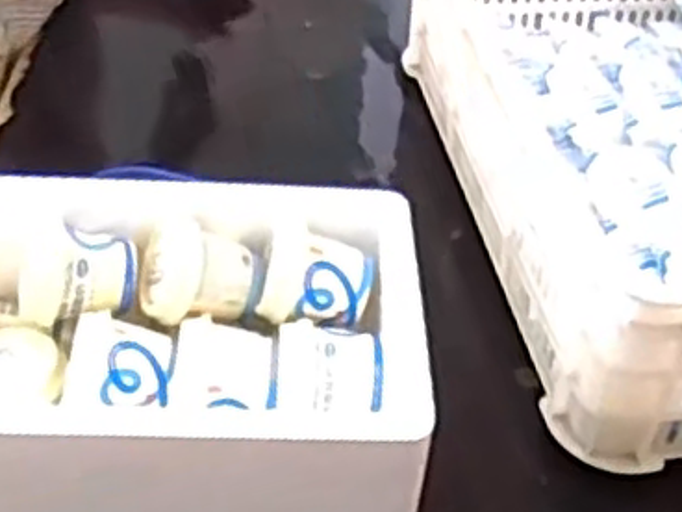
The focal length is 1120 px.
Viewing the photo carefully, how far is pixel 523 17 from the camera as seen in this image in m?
1.20

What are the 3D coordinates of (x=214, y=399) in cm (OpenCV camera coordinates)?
(-8.1, 9.1, 73.4)

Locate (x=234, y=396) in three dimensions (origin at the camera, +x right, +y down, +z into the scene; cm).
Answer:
(-6.8, 8.9, 73.5)

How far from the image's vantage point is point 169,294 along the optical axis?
0.77m

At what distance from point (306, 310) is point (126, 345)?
0.12 metres

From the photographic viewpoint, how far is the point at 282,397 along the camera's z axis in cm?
73.3

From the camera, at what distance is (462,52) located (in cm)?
100.5

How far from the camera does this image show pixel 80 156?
1398 millimetres

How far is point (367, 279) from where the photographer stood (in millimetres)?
774

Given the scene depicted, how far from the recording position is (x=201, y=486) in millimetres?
735

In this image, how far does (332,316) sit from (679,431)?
270 mm

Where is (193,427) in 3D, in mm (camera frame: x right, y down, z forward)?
(-93, 107, 725)

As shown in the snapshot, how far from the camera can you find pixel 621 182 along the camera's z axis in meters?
0.93

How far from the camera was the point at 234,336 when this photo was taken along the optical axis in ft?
2.45
